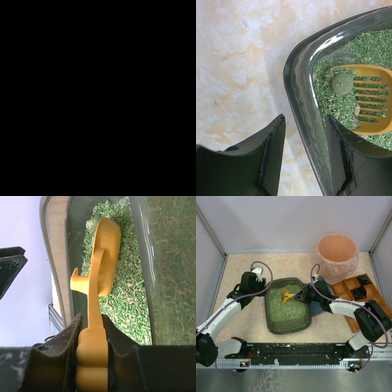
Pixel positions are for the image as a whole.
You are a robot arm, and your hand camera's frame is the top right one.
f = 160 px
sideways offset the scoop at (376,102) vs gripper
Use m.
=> Right 0.107 metres
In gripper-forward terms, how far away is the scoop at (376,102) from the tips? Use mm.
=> ~70 millimetres
